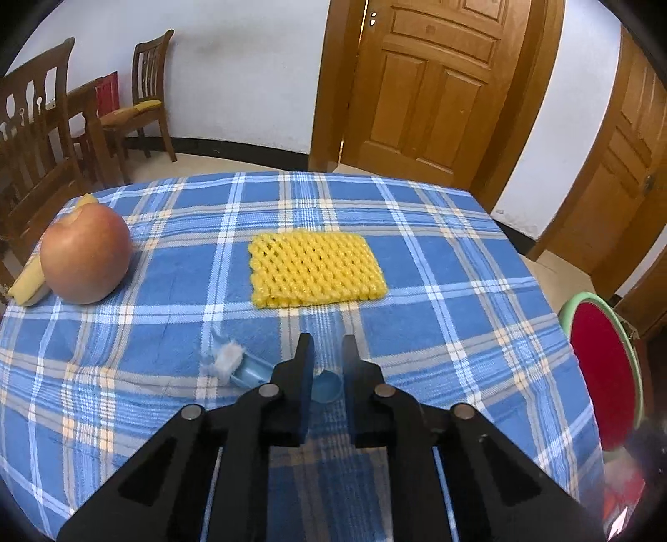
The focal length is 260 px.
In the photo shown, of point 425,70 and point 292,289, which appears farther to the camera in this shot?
point 425,70

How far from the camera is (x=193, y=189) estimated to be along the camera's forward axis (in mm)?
220

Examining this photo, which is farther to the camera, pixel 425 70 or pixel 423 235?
pixel 425 70

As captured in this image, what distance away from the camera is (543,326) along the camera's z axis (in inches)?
6.64

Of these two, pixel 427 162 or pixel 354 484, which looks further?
pixel 427 162

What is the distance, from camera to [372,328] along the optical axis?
15.2cm

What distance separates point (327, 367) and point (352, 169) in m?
1.462

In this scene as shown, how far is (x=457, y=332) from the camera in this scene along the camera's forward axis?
15.6cm

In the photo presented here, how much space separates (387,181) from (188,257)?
222 millimetres

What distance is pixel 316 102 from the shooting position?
1.000m

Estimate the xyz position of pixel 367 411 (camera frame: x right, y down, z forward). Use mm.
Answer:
(12, 43, 73)

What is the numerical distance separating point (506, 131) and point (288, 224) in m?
1.230

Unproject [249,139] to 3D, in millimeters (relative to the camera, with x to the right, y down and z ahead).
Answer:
(-462, -772, 1260)

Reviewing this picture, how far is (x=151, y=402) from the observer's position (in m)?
0.100

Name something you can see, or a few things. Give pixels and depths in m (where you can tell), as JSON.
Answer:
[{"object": "small light-blue plastic scrap", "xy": [249, 370], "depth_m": 0.117}, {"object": "apple", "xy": [85, 254]}, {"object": "blue plaid tablecloth", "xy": [437, 292], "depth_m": 0.178}, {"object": "yellow foam net", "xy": [315, 269]}]

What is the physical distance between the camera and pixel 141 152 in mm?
1442

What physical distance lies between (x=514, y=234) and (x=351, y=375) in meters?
1.445

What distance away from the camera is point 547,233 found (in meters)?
1.011
